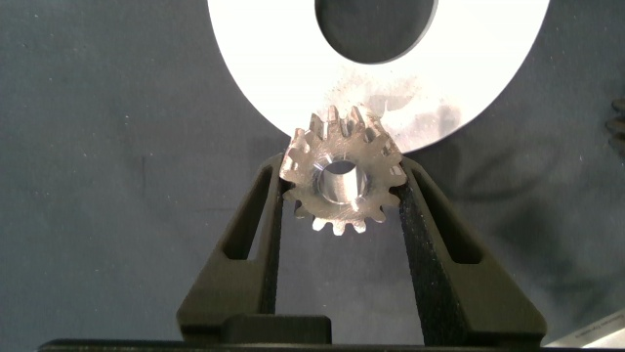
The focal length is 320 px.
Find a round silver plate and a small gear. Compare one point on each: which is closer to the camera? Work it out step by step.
Round silver plate: at (428, 89), depth: about 14.8 cm
Small gear: at (344, 148), depth: about 10.0 cm
Comparison: 10.0 < 14.8
Answer: small gear
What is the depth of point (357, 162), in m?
0.102
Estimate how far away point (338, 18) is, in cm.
13.8
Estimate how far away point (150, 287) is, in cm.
21.0
